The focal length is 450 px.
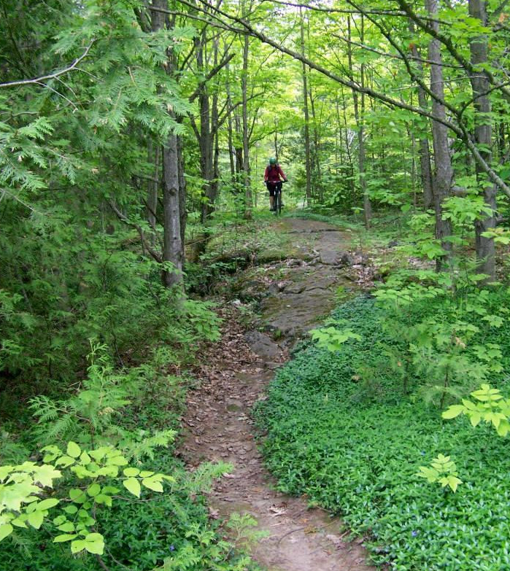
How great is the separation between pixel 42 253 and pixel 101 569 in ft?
11.1

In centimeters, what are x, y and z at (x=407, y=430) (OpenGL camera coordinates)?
(172, -163, -506)

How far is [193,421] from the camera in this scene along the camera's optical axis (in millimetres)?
6490

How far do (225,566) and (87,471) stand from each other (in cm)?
171

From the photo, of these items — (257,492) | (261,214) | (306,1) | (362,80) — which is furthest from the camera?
(261,214)

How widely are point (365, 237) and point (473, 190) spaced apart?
652cm

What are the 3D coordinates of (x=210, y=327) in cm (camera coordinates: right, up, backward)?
(-84, -80, -850)

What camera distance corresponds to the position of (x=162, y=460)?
16.5 feet

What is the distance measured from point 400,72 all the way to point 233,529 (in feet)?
21.8

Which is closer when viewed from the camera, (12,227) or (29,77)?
(12,227)

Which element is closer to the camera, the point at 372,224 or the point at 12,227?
the point at 12,227

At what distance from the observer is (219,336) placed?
28.5ft

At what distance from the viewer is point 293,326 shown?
364 inches

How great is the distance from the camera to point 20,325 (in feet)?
16.9

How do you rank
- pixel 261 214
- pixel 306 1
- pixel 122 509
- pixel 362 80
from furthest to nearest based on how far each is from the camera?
1. pixel 261 214
2. pixel 362 80
3. pixel 306 1
4. pixel 122 509

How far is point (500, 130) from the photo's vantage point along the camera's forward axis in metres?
12.1

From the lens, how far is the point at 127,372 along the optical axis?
251 inches

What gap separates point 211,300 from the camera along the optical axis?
1167cm

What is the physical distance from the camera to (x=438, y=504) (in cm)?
387

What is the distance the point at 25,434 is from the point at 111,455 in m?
2.71

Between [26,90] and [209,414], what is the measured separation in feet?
15.9

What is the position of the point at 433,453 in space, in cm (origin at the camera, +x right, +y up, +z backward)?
(180, -169, -454)

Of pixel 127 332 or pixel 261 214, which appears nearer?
pixel 127 332
